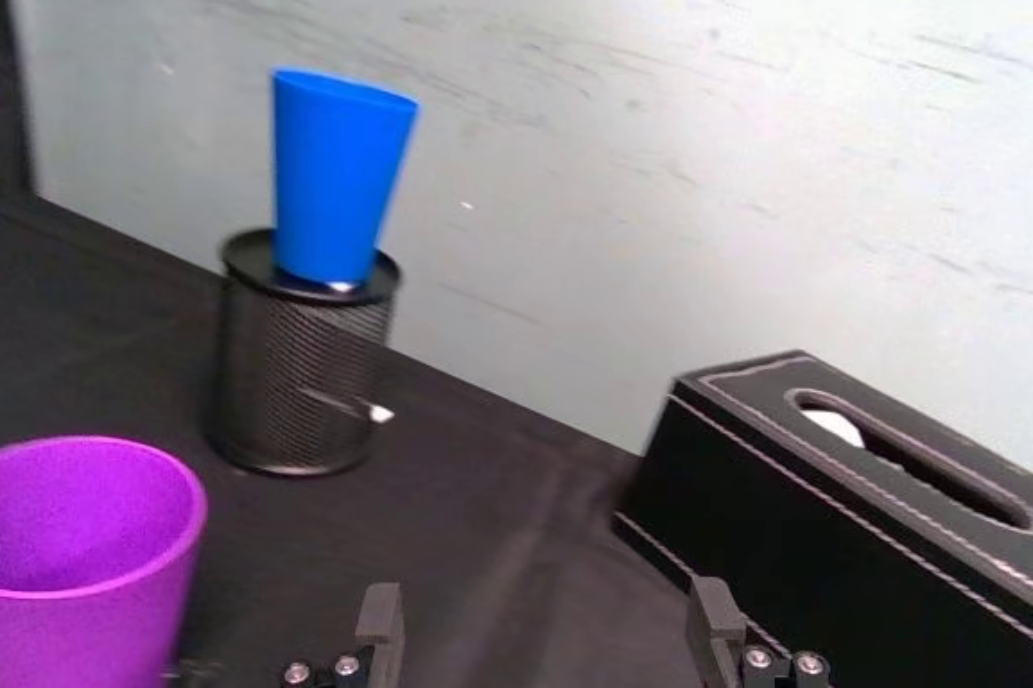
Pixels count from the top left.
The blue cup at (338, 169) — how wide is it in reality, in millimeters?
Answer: about 50 millimeters
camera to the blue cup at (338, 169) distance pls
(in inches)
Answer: about 11.3 inches
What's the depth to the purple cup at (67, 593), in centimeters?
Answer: about 15.5 centimeters
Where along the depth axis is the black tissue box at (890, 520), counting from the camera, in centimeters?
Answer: about 25.8 centimeters
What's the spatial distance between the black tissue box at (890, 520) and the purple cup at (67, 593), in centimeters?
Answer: about 26.2 centimeters
